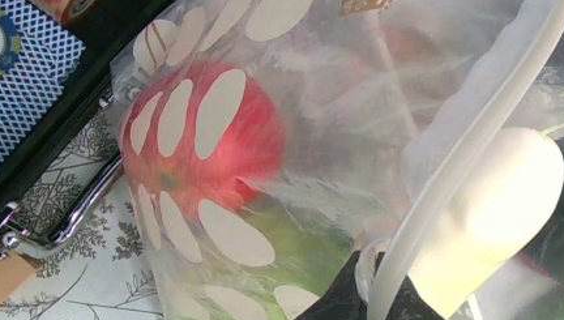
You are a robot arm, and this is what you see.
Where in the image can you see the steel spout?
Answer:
Not in frame
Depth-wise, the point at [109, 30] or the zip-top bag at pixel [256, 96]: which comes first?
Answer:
zip-top bag at pixel [256, 96]
